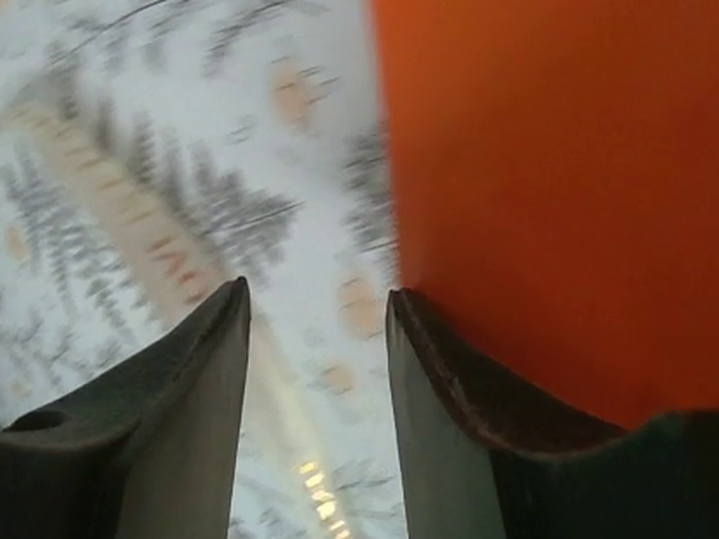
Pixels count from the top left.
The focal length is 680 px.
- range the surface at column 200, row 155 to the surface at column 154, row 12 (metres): 0.043
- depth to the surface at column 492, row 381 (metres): 0.094
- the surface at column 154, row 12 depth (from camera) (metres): 0.184
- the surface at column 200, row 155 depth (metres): 0.195
